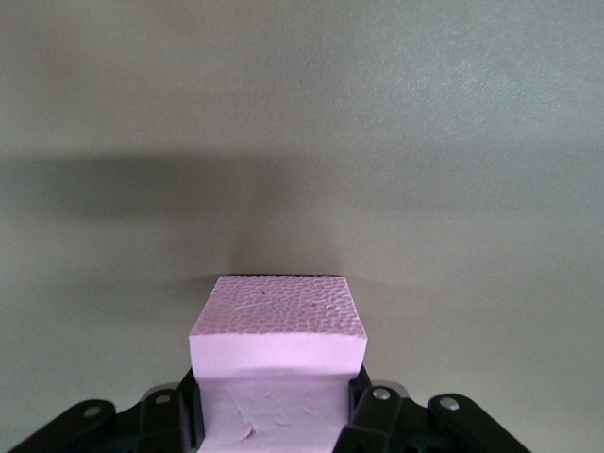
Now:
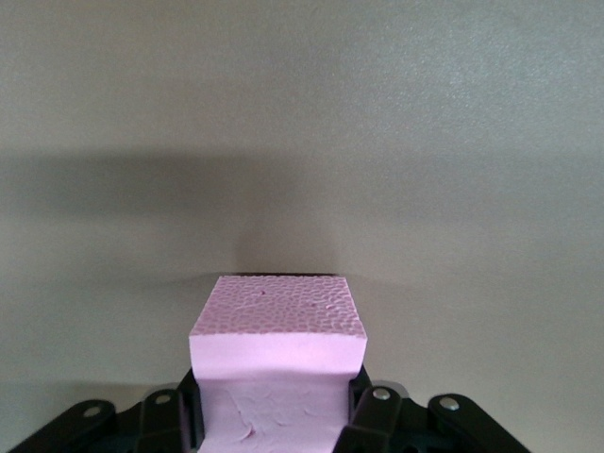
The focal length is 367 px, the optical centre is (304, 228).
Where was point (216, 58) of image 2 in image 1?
[214, 112]
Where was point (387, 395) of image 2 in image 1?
on the gripper
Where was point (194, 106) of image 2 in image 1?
[194, 158]
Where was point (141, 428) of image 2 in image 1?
on the gripper
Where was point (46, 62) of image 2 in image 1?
[50, 121]
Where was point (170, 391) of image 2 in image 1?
on the gripper
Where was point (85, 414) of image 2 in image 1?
on the gripper
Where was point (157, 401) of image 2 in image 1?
on the gripper
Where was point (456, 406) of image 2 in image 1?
on the gripper
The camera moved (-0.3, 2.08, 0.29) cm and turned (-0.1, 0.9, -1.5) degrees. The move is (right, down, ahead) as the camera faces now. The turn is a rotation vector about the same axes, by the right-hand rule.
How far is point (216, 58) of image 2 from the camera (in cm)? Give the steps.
Same point in image 1: (214, 112)
Lens distortion: small
Corrected for the turn = (214, 112) rotated by (0.1, -0.9, 1.5) degrees = (211, 108)
Shift in y = 108 - 58 = 50 px
Pixels from centre = 108 - 228 = -120 px
Depth = (focal length · move down - pixels from centre · move ahead) / shift = (367 · 2.08 - (-120) · 0.29) / 50 = (763.36 - (-34.8)) / 50 = 798.16 / 50 = 16.0 cm
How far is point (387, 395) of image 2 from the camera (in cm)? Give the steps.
Same point in image 1: it moves with the camera, so can't triangulate
Depth ≈ 11.2 cm
